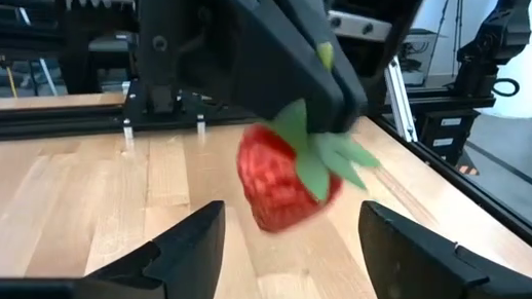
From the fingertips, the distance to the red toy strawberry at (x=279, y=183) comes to 0.027 m.
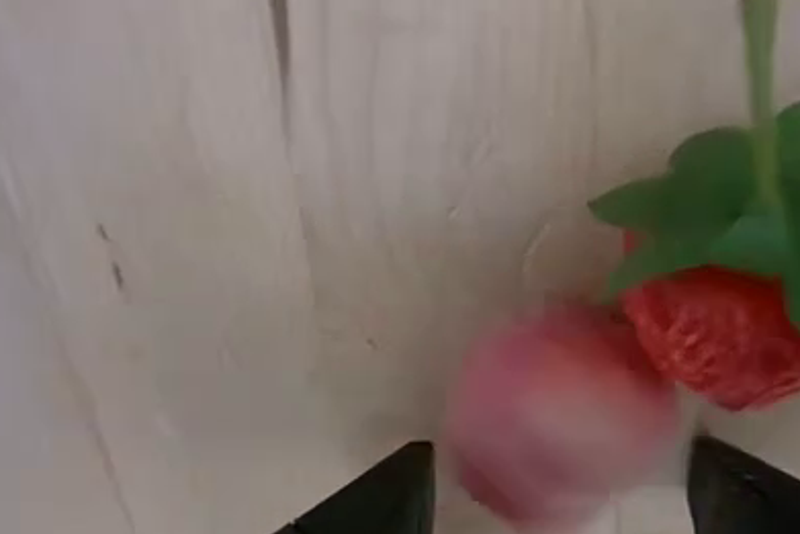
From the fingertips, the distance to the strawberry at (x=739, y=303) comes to 0.047 m.
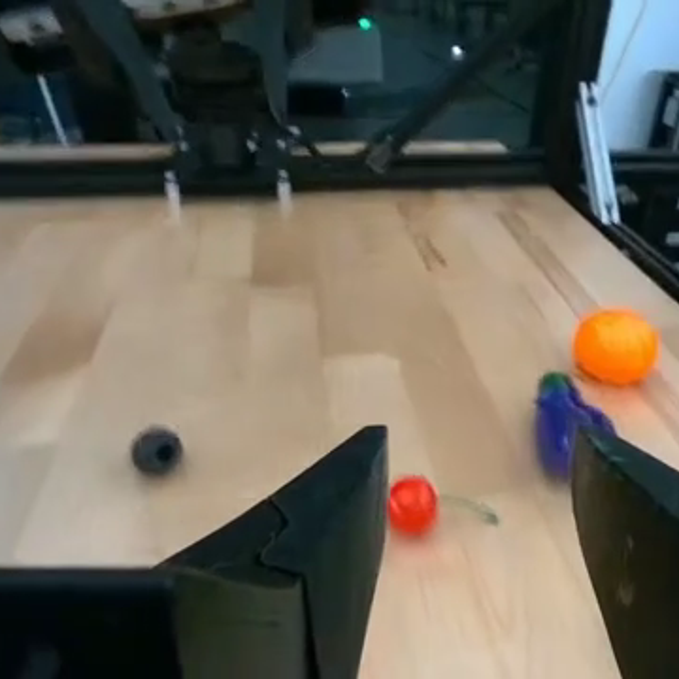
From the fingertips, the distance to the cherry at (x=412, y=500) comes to 0.165 m.
